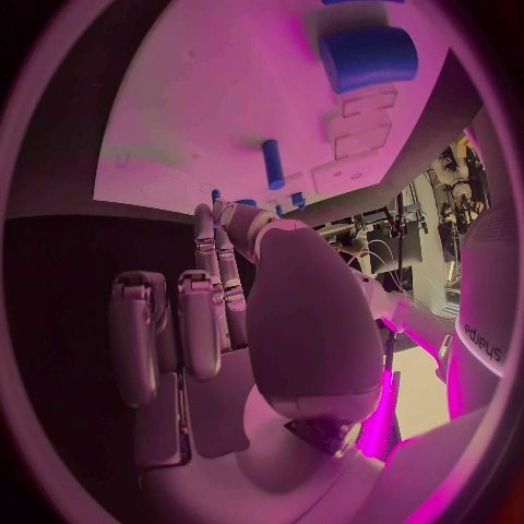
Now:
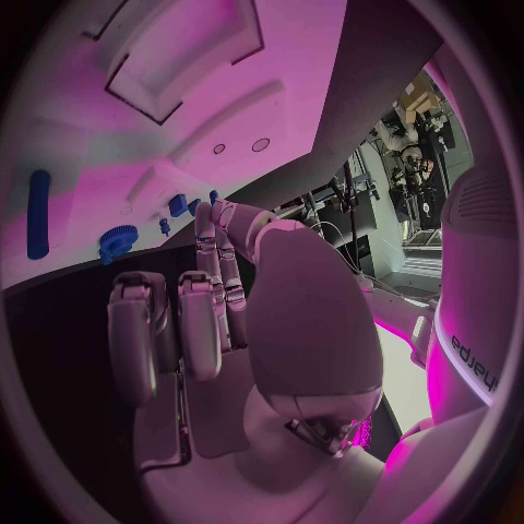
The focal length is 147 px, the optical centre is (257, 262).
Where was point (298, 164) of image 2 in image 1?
[366, 189]
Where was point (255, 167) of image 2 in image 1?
[344, 187]
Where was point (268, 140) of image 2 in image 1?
[359, 173]
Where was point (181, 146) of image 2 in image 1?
[320, 165]
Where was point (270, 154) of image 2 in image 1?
[355, 181]
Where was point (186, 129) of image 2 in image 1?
[328, 158]
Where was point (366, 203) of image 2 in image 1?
[414, 234]
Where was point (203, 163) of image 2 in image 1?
[324, 177]
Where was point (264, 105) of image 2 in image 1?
[367, 158]
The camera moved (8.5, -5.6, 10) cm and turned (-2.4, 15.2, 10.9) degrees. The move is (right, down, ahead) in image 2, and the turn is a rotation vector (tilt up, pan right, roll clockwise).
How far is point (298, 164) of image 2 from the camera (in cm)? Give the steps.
In image 1: (366, 189)
Lens distortion: too large to triangulate
Depth ≈ 27.9 cm
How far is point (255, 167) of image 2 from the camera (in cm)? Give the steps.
In image 1: (344, 187)
Lens distortion: too large to triangulate
Depth ≈ 20.4 cm
